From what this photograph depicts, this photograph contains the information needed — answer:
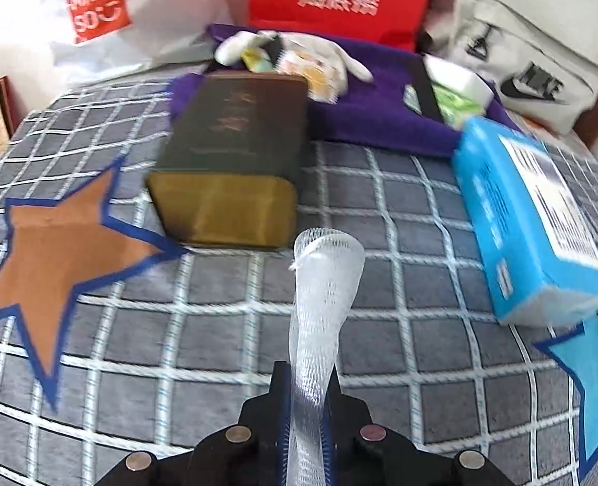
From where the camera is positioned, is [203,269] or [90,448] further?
[203,269]

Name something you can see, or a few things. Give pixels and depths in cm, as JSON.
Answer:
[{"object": "grey bedspread", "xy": [214, 324], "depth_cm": 16.1}]

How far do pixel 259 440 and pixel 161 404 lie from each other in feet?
0.299

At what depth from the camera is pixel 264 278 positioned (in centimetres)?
18.1

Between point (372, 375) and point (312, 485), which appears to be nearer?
point (312, 485)

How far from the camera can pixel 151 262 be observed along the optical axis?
182mm

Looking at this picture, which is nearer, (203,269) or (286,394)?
(286,394)

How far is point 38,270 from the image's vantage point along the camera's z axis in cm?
16.8

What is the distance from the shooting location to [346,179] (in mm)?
237

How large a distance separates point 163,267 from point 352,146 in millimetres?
178

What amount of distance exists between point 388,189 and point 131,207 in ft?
0.612

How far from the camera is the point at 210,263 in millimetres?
184

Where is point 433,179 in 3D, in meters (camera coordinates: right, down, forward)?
(0.112, -0.056, 0.251)

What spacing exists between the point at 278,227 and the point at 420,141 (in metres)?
0.157

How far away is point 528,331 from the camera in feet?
0.571

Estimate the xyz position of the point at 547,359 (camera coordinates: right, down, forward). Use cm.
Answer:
(17.0, 7.2, 16.0)

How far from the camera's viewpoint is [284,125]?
0.170m

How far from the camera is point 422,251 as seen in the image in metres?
0.205
